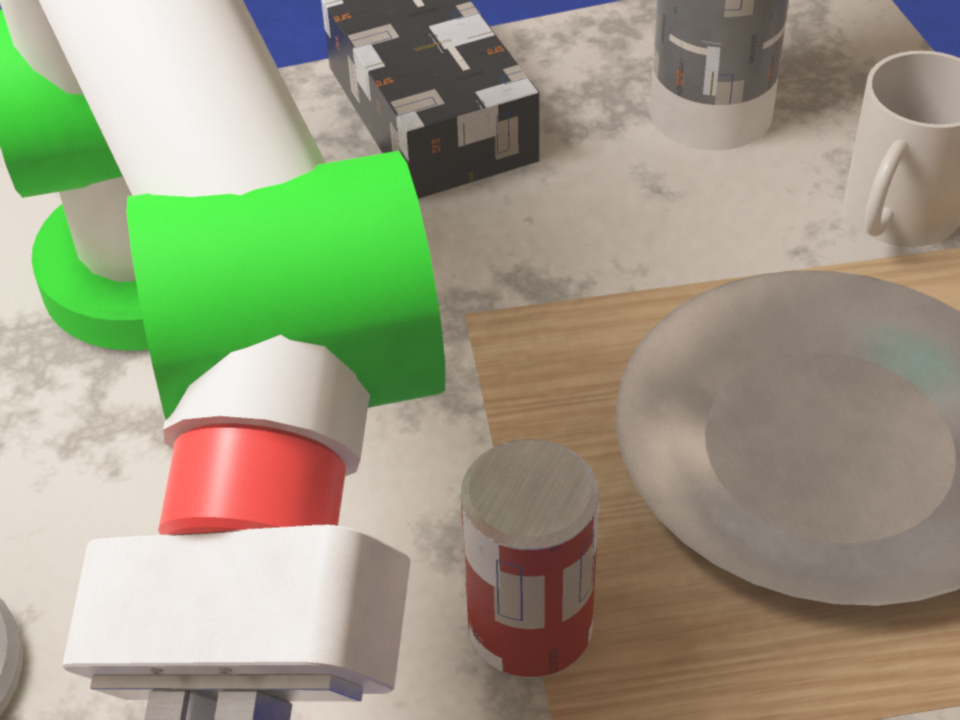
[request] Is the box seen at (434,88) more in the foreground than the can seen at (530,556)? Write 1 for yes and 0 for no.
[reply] 0
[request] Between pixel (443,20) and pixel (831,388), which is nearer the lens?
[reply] pixel (831,388)
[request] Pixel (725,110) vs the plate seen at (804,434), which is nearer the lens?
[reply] plate seen at (804,434)
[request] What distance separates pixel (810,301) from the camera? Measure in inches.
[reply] 38.2
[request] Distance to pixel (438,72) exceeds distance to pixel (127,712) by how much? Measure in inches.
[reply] 10.1
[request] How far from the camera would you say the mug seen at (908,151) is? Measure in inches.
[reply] 38.1
